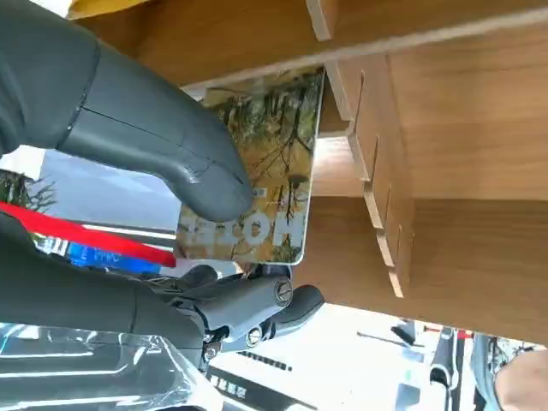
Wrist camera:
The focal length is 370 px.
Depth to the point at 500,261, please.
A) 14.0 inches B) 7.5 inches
B)

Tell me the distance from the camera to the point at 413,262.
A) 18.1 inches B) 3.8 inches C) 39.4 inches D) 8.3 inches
D)

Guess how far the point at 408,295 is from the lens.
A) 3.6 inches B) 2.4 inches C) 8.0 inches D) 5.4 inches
C)

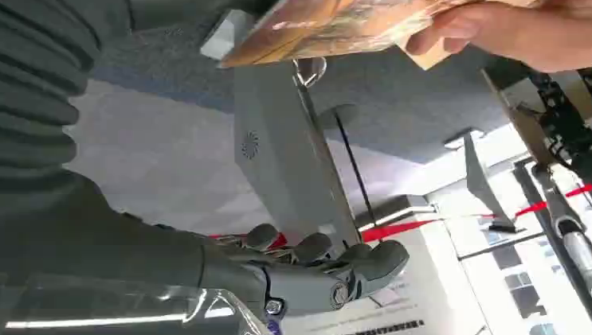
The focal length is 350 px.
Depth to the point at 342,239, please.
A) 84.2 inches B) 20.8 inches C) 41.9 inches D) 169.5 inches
C)

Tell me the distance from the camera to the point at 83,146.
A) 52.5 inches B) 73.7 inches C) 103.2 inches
B)

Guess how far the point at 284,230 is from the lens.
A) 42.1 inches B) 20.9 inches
A)

